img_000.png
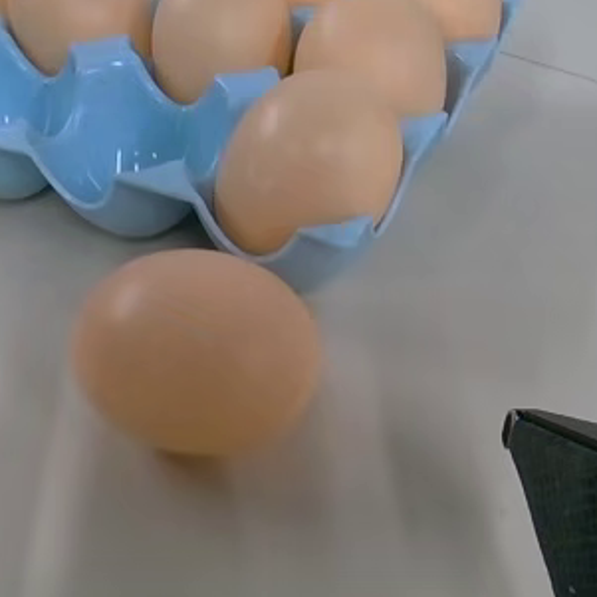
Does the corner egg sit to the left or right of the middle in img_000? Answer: left
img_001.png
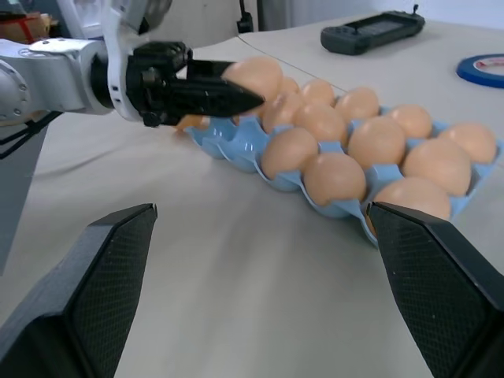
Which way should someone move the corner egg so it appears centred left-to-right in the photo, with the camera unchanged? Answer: left
